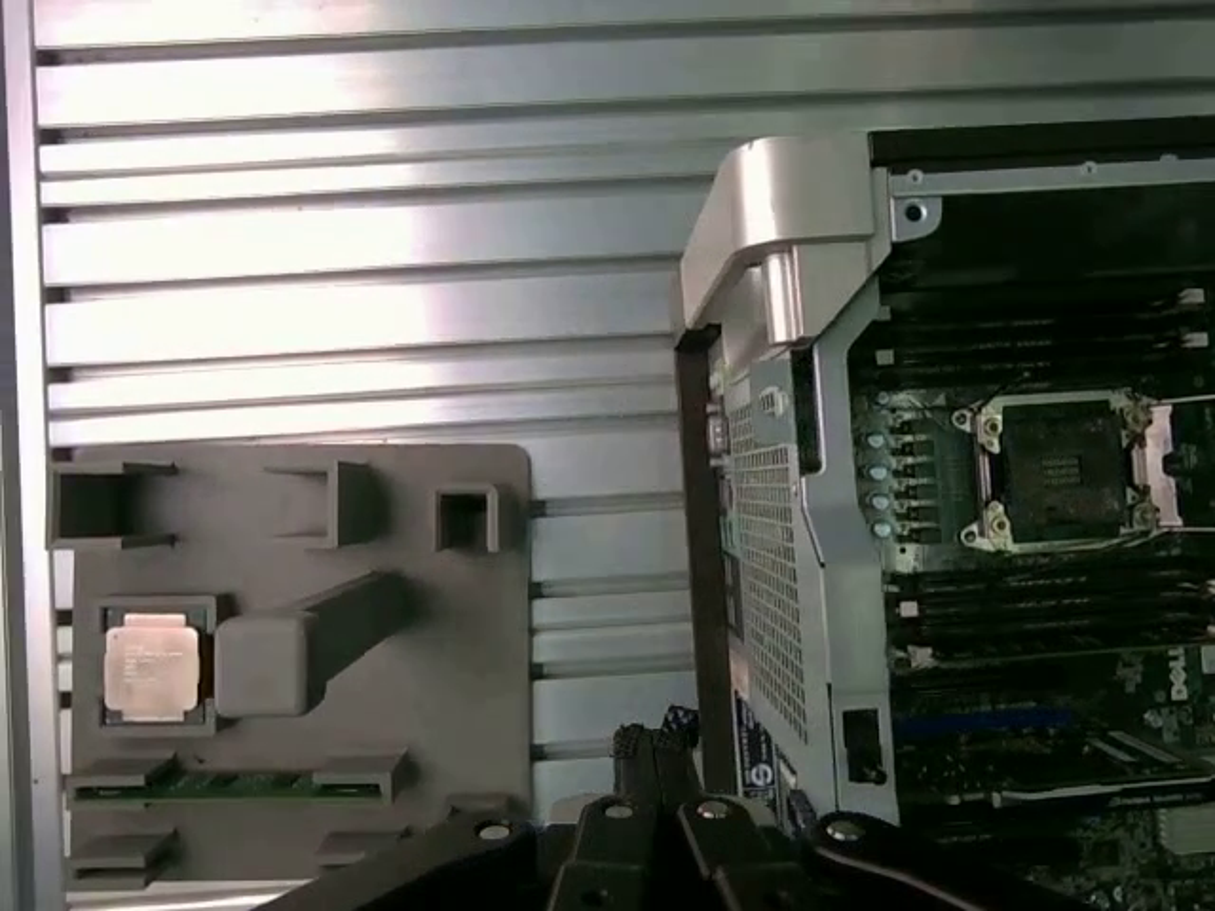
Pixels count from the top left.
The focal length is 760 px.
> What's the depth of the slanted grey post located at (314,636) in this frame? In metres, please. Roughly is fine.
0.23 metres
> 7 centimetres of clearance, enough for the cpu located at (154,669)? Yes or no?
Yes
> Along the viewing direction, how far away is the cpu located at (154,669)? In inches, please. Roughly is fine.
14 inches
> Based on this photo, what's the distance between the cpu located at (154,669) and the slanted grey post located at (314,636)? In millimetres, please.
167 millimetres
